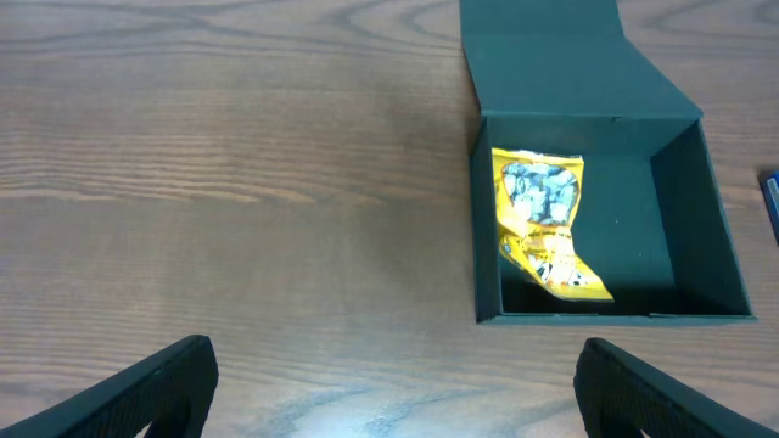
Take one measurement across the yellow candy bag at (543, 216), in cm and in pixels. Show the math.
Real size ≈ 14.5 cm
Edge pixels: (530, 152), (561, 297)
Apparent size = √((561 − 530)² + (297 − 152)²) = 148 px
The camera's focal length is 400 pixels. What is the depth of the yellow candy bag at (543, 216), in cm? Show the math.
Distance from the camera = focal length × real size / apparent size = 400 × 14.5 / 148 = 39.2 cm
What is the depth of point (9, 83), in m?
0.478
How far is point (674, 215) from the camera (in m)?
0.386
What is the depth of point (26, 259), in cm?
40.8
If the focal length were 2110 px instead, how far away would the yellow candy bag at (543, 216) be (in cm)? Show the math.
Distance from the camera = focal length × real size / apparent size = 2110 × 14.5 / 148 = 206.7 cm
